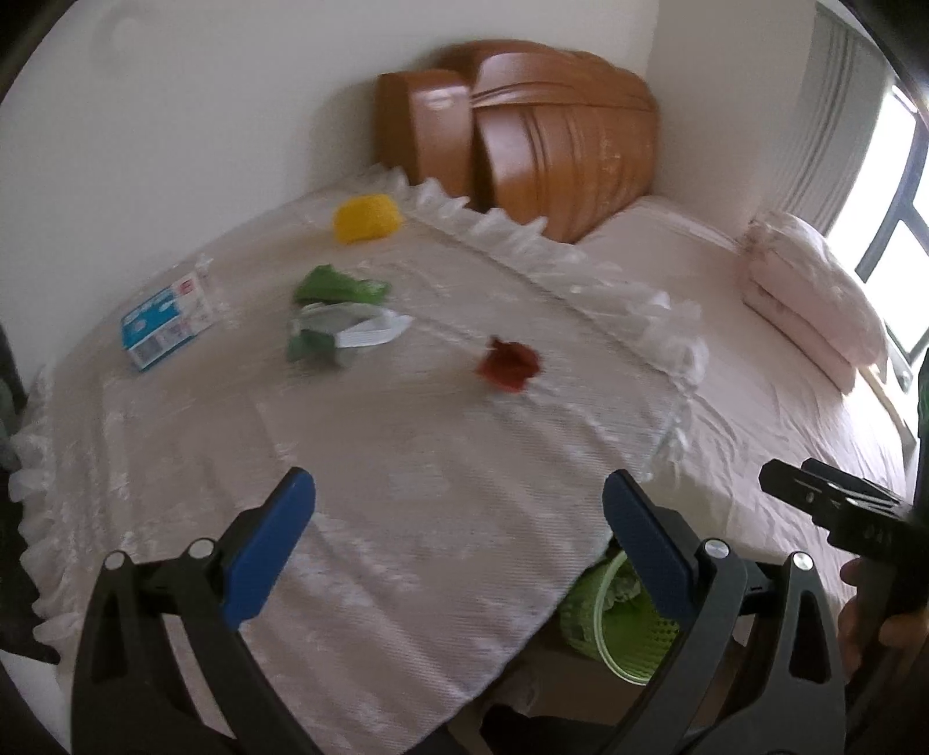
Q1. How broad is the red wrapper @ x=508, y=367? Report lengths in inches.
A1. about 1.6 inches

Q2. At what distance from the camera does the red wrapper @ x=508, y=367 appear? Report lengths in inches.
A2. about 10.6 inches

